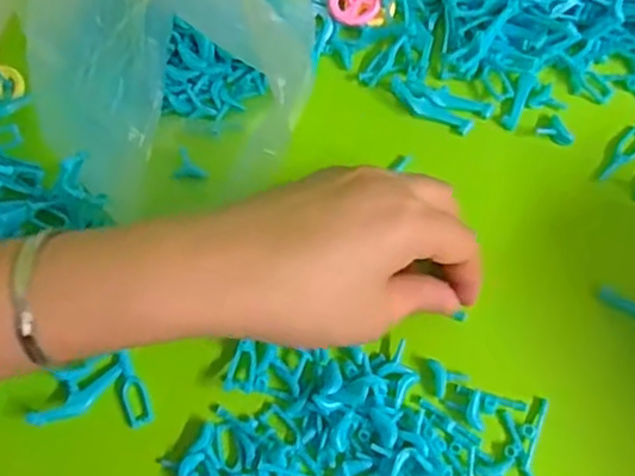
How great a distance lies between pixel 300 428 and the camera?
338 millimetres

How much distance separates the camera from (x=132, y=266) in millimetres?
271

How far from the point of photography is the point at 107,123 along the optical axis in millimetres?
328

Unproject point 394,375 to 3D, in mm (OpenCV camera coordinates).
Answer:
(38, 65, 339)

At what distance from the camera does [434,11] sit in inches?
15.28

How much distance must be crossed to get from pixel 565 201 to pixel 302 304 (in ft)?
0.550

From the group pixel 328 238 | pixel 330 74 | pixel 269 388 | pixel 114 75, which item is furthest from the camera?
pixel 330 74

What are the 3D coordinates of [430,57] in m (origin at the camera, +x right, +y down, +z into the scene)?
(0.064, -0.102, 0.384)

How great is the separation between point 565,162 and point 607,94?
46 mm

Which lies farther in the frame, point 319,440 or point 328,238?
point 319,440

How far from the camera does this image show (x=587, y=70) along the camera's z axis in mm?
370

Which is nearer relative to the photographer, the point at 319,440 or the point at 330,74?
the point at 319,440

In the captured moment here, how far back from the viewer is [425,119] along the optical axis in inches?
14.80

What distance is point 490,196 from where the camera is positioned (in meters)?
0.369

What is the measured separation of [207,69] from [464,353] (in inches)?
8.21

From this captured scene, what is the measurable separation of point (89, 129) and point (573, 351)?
0.267 meters

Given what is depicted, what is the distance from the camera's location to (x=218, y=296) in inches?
10.77

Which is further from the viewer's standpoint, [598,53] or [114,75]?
[598,53]

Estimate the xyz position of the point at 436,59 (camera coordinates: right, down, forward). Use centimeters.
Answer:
(6.7, -10.1, 38.3)

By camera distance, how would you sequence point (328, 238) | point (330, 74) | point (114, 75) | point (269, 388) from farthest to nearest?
1. point (330, 74)
2. point (269, 388)
3. point (114, 75)
4. point (328, 238)

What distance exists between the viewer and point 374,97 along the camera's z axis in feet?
1.258

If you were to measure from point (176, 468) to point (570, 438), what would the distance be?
0.196 metres

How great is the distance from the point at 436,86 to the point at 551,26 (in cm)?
7.1
